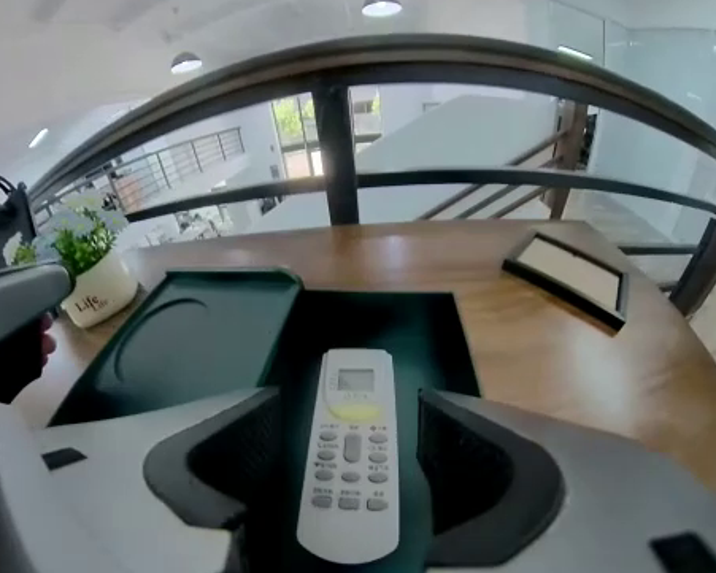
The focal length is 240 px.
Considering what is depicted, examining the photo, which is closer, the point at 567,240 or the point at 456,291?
the point at 456,291

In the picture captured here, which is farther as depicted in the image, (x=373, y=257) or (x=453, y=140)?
(x=453, y=140)

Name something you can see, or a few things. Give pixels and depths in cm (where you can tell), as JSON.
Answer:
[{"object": "wooden table", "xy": [596, 378]}, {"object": "remote control", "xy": [350, 464]}, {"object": "dark green container", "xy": [451, 330], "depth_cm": 16.4}]

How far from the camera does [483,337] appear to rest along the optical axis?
20.8cm

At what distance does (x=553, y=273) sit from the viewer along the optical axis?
0.247 m

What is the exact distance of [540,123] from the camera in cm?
141.8

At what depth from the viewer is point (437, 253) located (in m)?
0.315

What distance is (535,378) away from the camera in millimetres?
170

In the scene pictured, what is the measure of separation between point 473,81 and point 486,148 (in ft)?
5.472

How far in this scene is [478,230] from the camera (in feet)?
1.151

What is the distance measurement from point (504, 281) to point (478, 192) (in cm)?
183.8

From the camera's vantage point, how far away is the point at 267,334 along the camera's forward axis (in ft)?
0.477

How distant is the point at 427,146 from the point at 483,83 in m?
1.508

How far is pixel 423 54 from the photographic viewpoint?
265 millimetres

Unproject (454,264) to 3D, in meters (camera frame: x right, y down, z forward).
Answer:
(0.122, -0.027, 0.294)

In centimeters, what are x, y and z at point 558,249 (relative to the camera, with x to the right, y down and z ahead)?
(27.7, -4.7, 28.2)

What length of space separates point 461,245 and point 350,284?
6.67 inches

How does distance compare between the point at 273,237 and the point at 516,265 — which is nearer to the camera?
the point at 516,265
